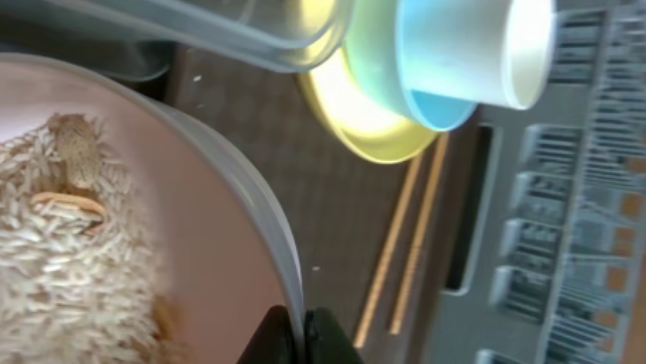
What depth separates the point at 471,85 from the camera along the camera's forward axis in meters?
0.252

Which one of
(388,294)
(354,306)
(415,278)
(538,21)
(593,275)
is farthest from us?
(593,275)

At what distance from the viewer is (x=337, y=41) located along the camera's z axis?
25.0cm

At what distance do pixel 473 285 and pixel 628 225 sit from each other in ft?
1.793

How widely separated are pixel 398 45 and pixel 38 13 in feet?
0.525

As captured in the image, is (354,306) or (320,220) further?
(354,306)

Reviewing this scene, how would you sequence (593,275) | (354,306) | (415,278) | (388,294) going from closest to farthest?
(354,306)
(388,294)
(415,278)
(593,275)

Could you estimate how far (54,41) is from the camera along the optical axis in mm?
152

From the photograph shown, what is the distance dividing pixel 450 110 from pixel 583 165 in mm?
137

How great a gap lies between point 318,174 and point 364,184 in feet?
0.166

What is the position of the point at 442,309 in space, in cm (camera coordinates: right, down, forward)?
(10.3, 11.1, 40.8)

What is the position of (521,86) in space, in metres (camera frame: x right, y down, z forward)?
(0.115, -0.056, 0.273)

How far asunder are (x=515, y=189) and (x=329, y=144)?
19.1 cm

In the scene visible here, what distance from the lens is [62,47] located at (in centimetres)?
15.4

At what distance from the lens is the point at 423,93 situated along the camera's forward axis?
0.301 m

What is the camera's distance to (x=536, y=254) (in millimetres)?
375

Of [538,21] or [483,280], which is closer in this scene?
[538,21]

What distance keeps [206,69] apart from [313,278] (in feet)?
0.490

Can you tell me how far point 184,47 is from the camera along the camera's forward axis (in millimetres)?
193

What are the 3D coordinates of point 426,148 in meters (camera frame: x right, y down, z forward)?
(0.082, -0.027, 0.371)

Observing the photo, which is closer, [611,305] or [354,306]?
[354,306]

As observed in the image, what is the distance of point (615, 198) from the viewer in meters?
0.762

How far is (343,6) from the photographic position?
0.250 meters
